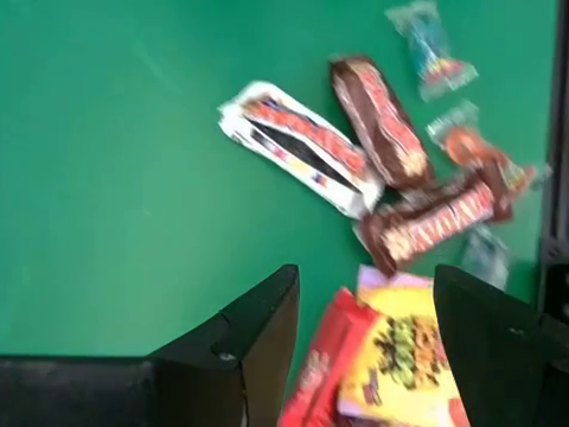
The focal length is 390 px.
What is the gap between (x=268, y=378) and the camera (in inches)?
2.98

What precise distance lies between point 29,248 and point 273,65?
0.174 m

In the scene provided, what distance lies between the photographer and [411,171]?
222mm

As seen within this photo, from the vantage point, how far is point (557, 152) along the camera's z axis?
25.7 cm

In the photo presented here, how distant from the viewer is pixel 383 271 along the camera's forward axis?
0.216m

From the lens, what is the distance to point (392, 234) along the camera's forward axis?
0.213m

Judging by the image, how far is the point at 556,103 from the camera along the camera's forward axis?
0.858ft

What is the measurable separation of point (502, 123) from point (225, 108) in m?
0.187

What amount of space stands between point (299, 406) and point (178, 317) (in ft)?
0.264

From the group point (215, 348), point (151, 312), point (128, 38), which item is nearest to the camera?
point (215, 348)

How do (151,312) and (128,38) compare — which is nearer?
(151,312)

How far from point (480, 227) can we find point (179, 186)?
7.33 inches

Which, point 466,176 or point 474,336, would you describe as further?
point 466,176

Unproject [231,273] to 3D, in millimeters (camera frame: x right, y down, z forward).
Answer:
(-30, 34, 222)

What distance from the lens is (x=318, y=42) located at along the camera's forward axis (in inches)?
9.91

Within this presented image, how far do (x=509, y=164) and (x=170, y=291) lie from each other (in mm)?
221

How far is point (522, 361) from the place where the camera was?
0.060m

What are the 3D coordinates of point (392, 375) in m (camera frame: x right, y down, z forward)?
(0.057, 0.085, 0.197)

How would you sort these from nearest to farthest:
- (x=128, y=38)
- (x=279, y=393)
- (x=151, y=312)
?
(x=279, y=393)
(x=151, y=312)
(x=128, y=38)

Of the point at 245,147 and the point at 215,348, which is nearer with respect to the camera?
the point at 215,348

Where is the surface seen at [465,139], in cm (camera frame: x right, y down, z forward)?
(11.9, -4.9, 24.3)

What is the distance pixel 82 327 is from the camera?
0.691 feet

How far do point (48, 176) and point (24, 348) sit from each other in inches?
3.60
